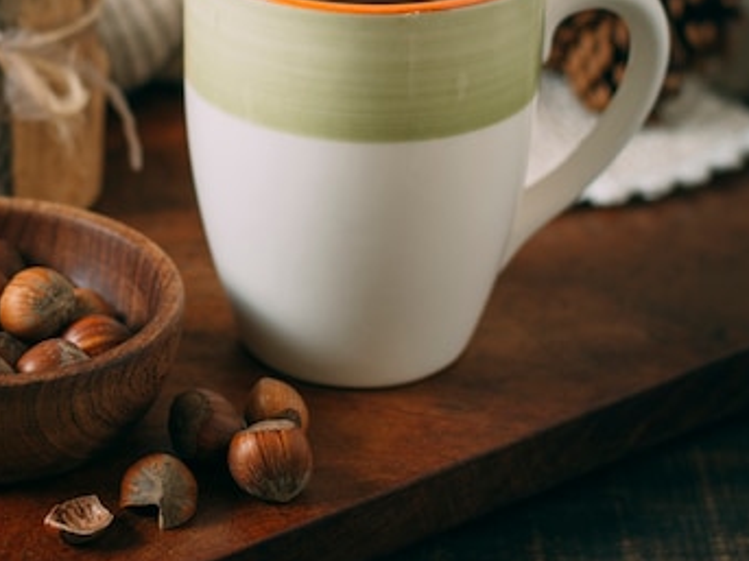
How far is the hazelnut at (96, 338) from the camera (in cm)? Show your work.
Opposite edges: (62, 336), (129, 336)
True size: about 2.4 cm
Size in the image = 129 - 62 = 67 px
Focal length: about 1620 px
Distance from the camera = focal length * true size / size in the image = 1620 * 2.4 / 67 = 58.0 cm
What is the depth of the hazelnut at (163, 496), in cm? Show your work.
Opposite edges: (119, 491), (198, 491)
True size: about 2.6 cm
Size in the image = 198 - 119 = 79 px
Distance from the camera = focal length * true size / size in the image = 1620 * 2.6 / 79 = 53.3 cm
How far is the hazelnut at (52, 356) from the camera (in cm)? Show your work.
Opposite edges: (16, 366), (88, 355)
True size: about 2.5 cm
Size in the image = sqrt((88 - 16)^2 + (366 - 355)^2) = 73 px
Distance from the camera = focal length * true size / size in the image = 1620 * 2.5 / 73 = 55.5 cm
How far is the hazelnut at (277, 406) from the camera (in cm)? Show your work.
Opposite edges: (245, 411), (310, 412)
True size: about 2.3 cm
Size in the image = sqrt((310 - 245)^2 + (412 - 411)^2) = 65 px
Distance from the camera = focal length * true size / size in the image = 1620 * 2.3 / 65 = 57.3 cm
